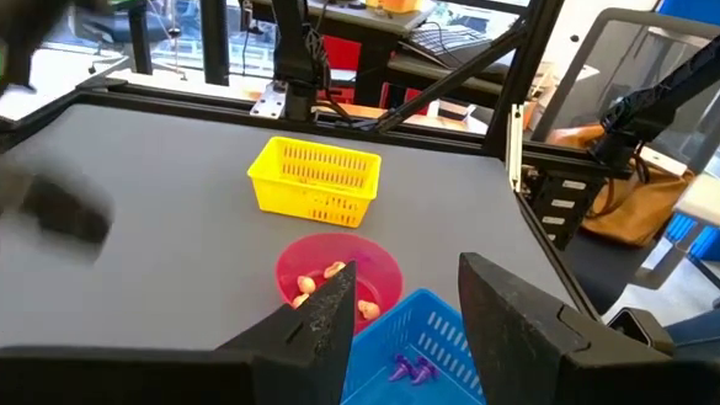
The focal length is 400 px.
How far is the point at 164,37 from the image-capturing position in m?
2.56

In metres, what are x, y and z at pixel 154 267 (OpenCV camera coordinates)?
(-0.210, 0.067, 0.406)

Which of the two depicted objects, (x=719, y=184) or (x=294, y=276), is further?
(x=719, y=184)

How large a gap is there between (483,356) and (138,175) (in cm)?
55.6

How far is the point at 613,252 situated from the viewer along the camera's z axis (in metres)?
1.11

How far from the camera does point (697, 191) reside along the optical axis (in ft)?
3.02

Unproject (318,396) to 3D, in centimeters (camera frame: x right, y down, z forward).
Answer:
(-0.7, 3.1, 6.2)

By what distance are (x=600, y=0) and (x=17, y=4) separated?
10.134ft

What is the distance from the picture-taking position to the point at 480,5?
10.861 feet

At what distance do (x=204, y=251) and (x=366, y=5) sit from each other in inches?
36.20

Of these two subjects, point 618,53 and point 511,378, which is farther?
point 618,53

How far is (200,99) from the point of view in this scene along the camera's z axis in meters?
0.74

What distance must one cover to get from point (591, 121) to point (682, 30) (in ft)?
1.16

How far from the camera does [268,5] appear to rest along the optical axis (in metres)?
1.04

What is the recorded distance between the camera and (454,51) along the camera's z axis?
105.6cm

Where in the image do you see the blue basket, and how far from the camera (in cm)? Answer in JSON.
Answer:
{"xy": [426, 347], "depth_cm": 36.2}

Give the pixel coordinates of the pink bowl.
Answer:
(335, 266)

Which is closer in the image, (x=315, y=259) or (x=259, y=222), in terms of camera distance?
(x=315, y=259)

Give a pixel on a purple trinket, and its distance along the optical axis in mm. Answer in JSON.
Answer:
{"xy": [410, 371], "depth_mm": 347}

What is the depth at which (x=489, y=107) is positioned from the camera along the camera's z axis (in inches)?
38.72
